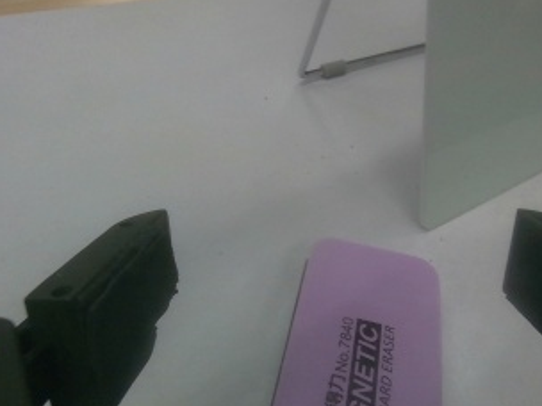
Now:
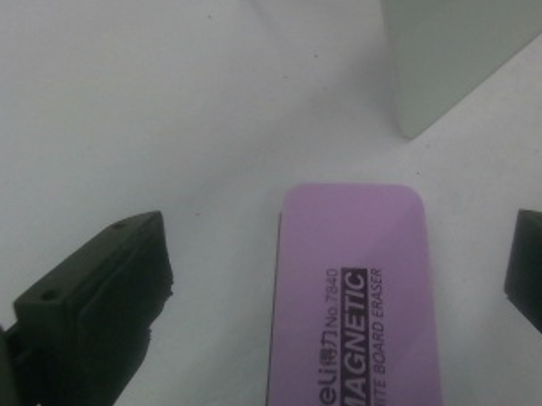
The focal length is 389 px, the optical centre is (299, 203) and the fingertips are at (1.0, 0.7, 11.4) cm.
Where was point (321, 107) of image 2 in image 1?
[350, 187]
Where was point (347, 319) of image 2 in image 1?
[357, 368]
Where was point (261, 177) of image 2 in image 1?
[285, 233]
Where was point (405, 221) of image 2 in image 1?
[421, 288]
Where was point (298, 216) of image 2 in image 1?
[323, 264]
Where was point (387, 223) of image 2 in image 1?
[405, 287]
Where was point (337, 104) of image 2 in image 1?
[365, 188]
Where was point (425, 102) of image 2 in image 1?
[444, 200]
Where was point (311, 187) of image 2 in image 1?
[338, 242]
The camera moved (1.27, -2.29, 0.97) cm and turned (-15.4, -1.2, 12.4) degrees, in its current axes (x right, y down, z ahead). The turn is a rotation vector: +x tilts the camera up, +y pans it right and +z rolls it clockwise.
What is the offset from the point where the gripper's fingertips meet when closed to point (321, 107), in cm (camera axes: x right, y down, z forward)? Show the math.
In image 1: (350, 187)
Lens distortion: small
Corrected for the turn = (350, 187) rotated by (15.4, 1.2, -12.4) degrees = (345, 67)
Disparity in y = 67 - 107 = -40 px
Pixels from centre = 67 - 203 = -136 px
Depth = (focal length · move down - pixels from centre · move ahead) / disparity = (389 · (-2.29) - (-136) · 0.97) / (-40) = (-890.81 - (-131.92)) / (-40) = -758.89 / (-40) = 19.0 cm
Right of the camera = (x - centre x) · depth / focal length = (321 - 299) · 19.0 / 389 = 1.1 cm
Down from the camera = (y - centre y) · depth / focal length = (107 - 203) · 19.0 / 389 = -4.7 cm
Offset = (right, down, depth) - fingertips = (1.1, -4.7, 19.0) - (1.0, 0.7, 11.4) = (0.1, -5.4, 7.6) cm
Between the fingers? no
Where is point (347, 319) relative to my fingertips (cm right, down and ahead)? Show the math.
In image 1: (357, 368)
Lens distortion: small
Corrected for the turn = (357, 368) rotated by (15.4, 1.2, -12.4) degrees = (382, 240)
Disparity in y = 240 - 319 = -79 px
Pixels from centre = 240 - 203 = 37 px
Depth = (focal length · move down - pixels from centre · move ahead) / disparity = (389 · (-2.29) - 37 · 0.97) / (-79) = (-890.81 - 35.89) / (-79) = -926.7 / (-79) = 11.7 cm
Right of the camera = (x - centre x) · depth / focal length = (347 - 299) · 11.7 / 389 = 1.4 cm
Down from the camera = (y - centre y) · depth / focal length = (319 - 203) · 11.7 / 389 = 3.5 cm
Offset = (right, down, depth) - fingertips = (1.4, 3.5, 11.7) - (1.0, 0.7, 11.4) = (0.4, 2.8, 0.3) cm
Between the fingers? no
